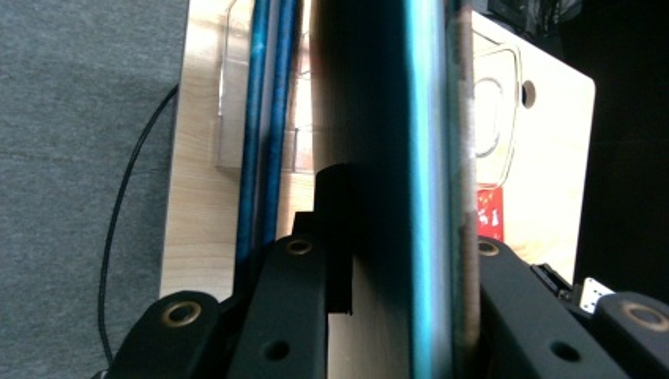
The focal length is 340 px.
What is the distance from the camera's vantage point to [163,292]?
305mm

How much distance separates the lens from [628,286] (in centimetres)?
109.2

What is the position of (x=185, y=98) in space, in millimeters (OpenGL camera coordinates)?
(-133, 81, -305)

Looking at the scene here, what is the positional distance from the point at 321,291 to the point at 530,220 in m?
0.671

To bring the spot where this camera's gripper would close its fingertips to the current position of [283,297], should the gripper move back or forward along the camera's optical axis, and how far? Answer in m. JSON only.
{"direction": "back", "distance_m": 0.050}

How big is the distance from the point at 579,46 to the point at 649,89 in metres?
0.371

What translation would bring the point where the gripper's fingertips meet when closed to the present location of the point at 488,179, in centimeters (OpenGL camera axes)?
(14.4, 1.2, -23.0)

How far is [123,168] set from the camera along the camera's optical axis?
0.834 meters

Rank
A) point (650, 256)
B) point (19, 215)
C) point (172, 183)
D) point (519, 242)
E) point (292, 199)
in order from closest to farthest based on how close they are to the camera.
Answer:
point (172, 183) → point (292, 199) → point (519, 242) → point (19, 215) → point (650, 256)

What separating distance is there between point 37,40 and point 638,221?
1740mm

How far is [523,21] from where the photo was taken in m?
1.695

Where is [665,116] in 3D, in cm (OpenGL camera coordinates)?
(108.7, 24.1, -111.9)

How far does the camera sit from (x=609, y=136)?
1254 millimetres

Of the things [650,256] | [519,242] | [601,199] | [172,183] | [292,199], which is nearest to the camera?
[172,183]

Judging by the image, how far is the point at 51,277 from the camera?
0.772m

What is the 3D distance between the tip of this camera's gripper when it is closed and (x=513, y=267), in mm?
52

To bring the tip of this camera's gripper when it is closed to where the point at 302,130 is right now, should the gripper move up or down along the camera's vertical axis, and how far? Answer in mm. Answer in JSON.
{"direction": "up", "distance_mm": 65}

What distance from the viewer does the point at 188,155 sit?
309 mm

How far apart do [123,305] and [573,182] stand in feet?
3.531

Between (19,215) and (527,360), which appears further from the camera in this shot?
(19,215)

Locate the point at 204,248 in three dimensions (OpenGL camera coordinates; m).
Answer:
(-0.122, -0.056, -0.322)

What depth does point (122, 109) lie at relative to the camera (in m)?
0.825

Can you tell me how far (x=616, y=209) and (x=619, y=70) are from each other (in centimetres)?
52.6

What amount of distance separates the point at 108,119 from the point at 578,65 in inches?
67.22

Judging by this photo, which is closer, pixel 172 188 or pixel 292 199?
pixel 172 188

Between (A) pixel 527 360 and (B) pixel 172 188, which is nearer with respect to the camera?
(A) pixel 527 360

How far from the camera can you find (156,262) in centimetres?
88.6
